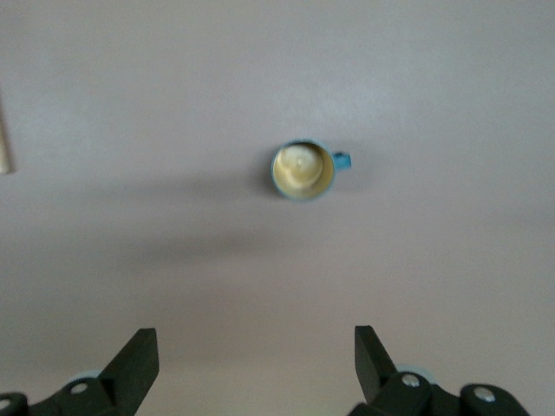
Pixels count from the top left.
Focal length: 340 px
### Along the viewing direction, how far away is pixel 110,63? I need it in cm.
50cm

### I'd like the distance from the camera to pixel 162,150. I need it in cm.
53cm

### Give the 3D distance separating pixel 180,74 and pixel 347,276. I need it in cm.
42cm

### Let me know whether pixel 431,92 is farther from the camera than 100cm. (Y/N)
N

